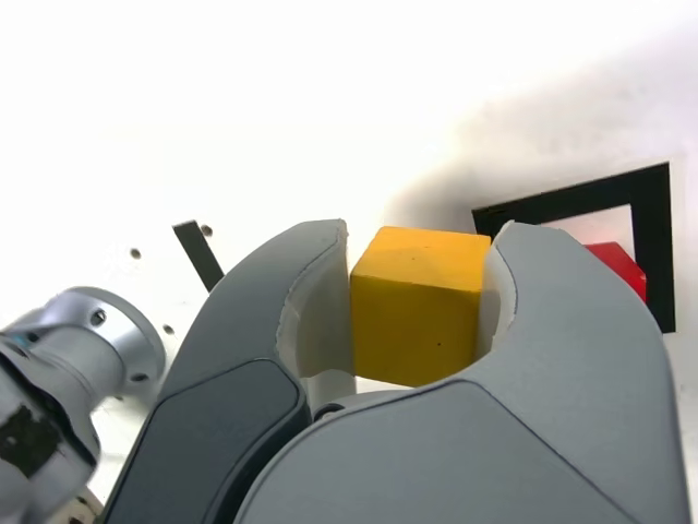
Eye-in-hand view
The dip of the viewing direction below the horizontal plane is 61°.
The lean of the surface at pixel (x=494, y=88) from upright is 90°.
